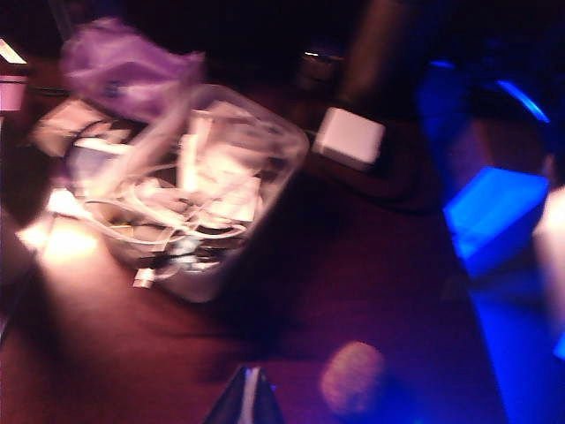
I want to know how far the point at (157, 65) is from the camera.
a) 9 inches b) 19 inches c) 4 inches d) 40 inches

b)

Distance from camera to the point at (357, 348): does it exceed 40 inches?
a) Yes b) No

b)

The point at (357, 348) from the point at (102, 196), distance?
a) 6 inches b) 12 inches c) 24 inches

b)

What's the camera's distance to the point at (231, 244)?
a) 15 inches b) 7 inches

a)

Find the distance between the point at (36, 167) and the camera.
a) 18 inches b) 170 inches c) 81 inches d) 39 inches

a)

Can you tell if the point at (77, 164) is more than 40 inches away from the camera?
a) Yes b) No

b)

How much distance separates the camera from the point at (102, 196)?
a) 15 inches b) 30 inches

a)

